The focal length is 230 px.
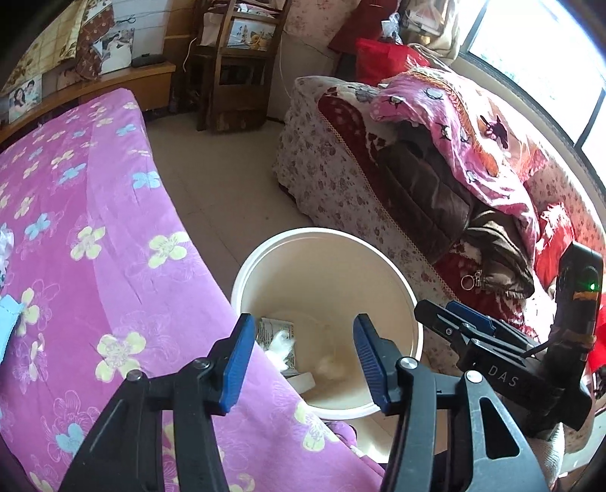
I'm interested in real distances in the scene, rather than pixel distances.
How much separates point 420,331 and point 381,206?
34.8 cm

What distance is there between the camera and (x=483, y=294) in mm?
403

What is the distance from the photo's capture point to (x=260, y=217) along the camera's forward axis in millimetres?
827

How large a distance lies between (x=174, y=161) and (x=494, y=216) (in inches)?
47.55

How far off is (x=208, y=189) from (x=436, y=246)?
0.809m

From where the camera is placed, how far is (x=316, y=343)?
48.8 centimetres

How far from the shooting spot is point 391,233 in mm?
568

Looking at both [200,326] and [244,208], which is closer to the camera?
[200,326]

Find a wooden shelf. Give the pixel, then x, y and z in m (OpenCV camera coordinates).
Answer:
(239, 64), at (-0.344, -1.066, 0.899)

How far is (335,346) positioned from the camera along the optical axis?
1.610ft

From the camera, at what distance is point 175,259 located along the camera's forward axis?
15.9 cm

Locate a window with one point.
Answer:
(538, 49)

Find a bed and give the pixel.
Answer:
[95,235]

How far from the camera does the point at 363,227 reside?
2.123 ft

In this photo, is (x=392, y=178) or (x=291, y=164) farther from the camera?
(x=291, y=164)

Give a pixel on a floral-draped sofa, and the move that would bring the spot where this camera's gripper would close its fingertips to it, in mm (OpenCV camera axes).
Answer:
[341, 178], offset (114, -273, 511)

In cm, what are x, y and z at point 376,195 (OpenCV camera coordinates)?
(18.3, -16.0, 54.1)

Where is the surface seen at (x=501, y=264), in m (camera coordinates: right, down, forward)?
(0.448, 0.009, 0.380)

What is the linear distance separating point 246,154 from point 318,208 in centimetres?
54.9

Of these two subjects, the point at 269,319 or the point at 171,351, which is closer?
the point at 171,351

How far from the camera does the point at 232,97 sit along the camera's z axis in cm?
97.0
